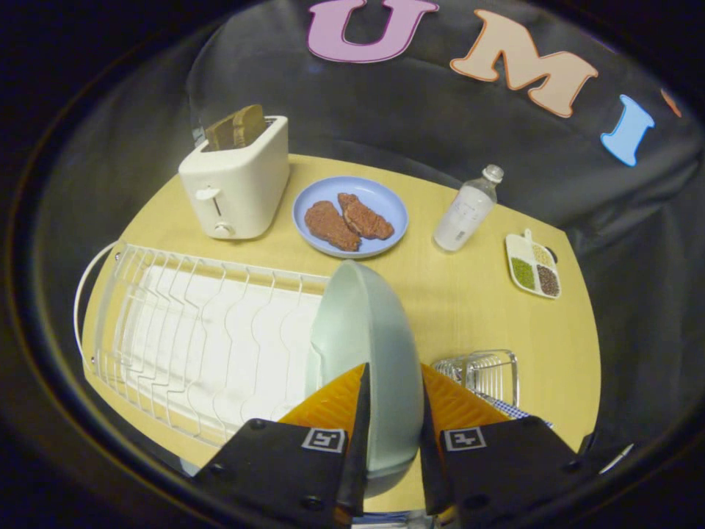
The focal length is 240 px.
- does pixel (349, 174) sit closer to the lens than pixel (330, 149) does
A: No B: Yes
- B
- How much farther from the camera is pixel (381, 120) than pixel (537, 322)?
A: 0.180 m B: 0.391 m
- A
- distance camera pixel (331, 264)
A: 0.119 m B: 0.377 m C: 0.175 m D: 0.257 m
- B
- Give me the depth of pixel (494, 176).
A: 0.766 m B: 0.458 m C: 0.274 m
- C
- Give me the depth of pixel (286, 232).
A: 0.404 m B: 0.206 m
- A
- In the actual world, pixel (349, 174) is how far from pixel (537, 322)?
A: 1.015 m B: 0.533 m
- B
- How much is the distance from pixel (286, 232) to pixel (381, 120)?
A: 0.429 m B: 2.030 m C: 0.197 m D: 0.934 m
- A
